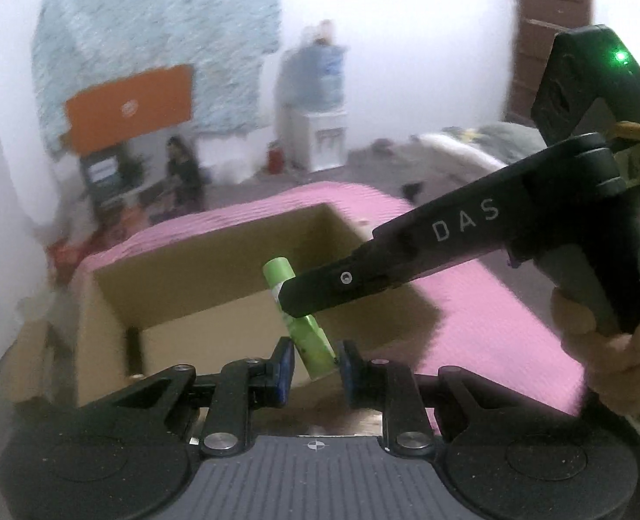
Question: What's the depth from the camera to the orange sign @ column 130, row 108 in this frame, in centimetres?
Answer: 81.4

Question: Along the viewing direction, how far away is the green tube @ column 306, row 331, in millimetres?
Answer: 143

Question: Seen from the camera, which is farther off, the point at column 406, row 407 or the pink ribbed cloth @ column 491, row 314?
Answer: pink ribbed cloth @ column 491, row 314

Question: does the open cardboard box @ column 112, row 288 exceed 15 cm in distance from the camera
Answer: yes

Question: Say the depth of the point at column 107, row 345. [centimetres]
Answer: 28.7

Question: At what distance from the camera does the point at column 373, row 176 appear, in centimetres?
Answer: 177.6

